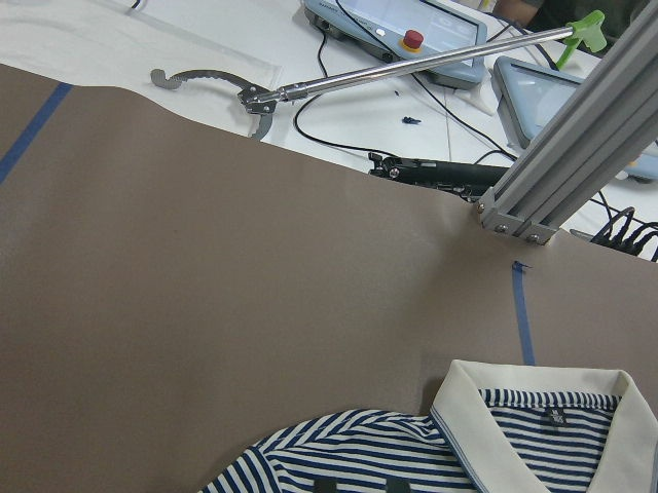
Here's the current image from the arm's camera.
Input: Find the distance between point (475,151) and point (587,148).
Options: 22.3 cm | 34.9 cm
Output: 34.9 cm
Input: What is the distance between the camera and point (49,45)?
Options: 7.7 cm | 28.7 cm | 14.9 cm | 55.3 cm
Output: 55.3 cm
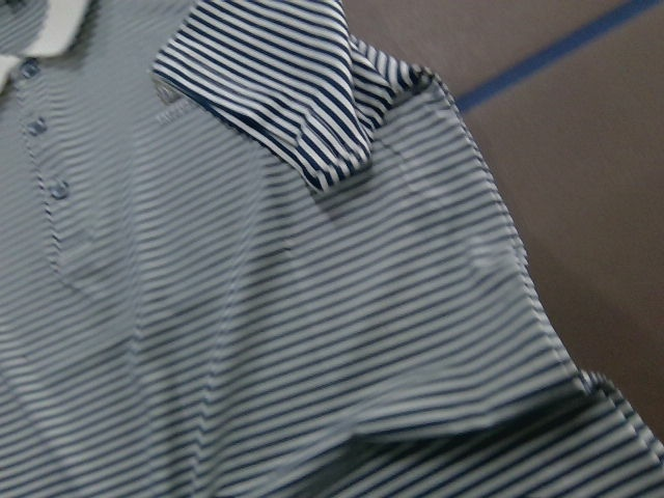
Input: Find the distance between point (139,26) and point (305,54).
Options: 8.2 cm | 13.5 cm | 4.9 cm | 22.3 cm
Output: 13.5 cm
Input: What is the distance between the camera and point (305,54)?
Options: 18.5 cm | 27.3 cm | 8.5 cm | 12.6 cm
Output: 27.3 cm
